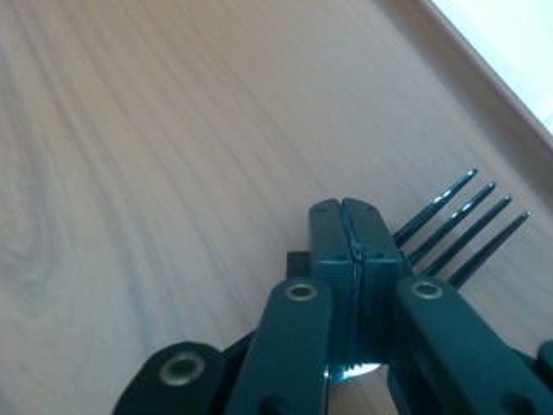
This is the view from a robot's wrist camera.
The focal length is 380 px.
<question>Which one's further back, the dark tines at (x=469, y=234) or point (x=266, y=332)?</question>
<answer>dark tines at (x=469, y=234)</answer>
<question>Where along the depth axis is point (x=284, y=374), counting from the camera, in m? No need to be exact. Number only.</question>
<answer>0.05</answer>
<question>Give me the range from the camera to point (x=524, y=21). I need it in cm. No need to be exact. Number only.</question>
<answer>13</answer>
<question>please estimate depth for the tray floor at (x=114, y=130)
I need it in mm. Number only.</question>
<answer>129</answer>
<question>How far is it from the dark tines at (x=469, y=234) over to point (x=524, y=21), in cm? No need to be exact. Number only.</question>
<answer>8</answer>
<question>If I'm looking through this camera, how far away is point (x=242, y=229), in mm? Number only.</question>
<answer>118</answer>
